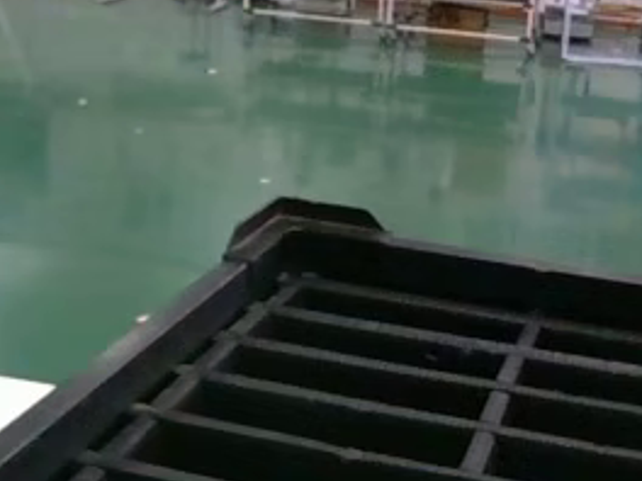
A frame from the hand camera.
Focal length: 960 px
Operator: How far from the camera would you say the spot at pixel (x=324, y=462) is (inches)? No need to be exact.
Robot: Approx. 16 in
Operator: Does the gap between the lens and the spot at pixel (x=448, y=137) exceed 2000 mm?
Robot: Yes
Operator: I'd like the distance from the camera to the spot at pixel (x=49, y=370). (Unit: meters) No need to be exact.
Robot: Approx. 2.20 m
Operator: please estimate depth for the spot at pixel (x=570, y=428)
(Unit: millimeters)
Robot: Approx. 439 mm
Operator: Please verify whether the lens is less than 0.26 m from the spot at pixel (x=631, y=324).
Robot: No
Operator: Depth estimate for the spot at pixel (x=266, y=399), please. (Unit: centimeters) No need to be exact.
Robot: Approx. 45 cm
